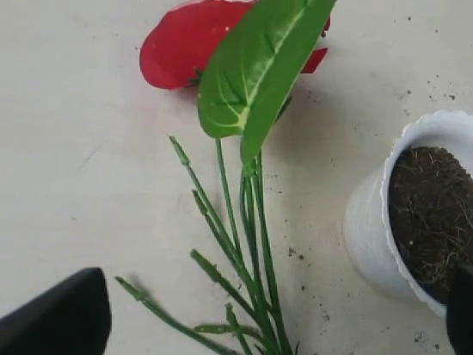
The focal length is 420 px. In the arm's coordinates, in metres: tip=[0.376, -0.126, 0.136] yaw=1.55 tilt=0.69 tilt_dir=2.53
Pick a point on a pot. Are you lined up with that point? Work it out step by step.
Pot: at (370, 231)
Going straight down, the gripper lands at: (173, 285)
Error right in the image ≈ 0.098 m
Error up in the image ≈ 0.031 m
Image right, in the arm's axes = (cos(yaw), sin(yaw)) = (cos(1.55), sin(1.55)) = (0.021, 1.000)
Image up, in the arm's axes = (-sin(yaw), cos(yaw)) = (-1.000, 0.021)
Move = error right * image right + error up * image up = 0.098 * (0.021, 1.000) + 0.031 * (-1.000, 0.021) = (-0.029, 0.099) m
New position = tip + move = (0.376, -0.126) + (-0.029, 0.099) = (0.347, -0.027) m
Length of the move = sqrt((-0.029)^2 + 0.099^2) = 0.103 m
Lined up (within 0.02 m)? 0.103 >= 0.02, so no
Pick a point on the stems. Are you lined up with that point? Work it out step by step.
Stems: at (258, 282)
Going straight down, the gripper lands at: (173, 285)
Error right in the image ≈ 0.049 m
Error up in the image ≈ 0.002 m
Image right, in the arm's axes = (cos(yaw), sin(yaw)) = (cos(1.55), sin(1.55)) = (0.021, 1.000)
Image up, in the arm's axes = (-sin(yaw), cos(yaw)) = (-1.000, 0.021)
Move = error right * image right + error up * image up = 0.049 * (0.021, 1.000) + 0.002 * (-1.000, 0.021) = (-0.001, 0.049) m
New position = tip + move = (0.376, -0.126) + (-0.001, 0.049) = (0.375, -0.077) m
Length of the move = sqrt((-0.001)^2 + 0.049^2) = 0.049 m
Lined up (within 0.02 m)? 0.049 >= 0.02, so no
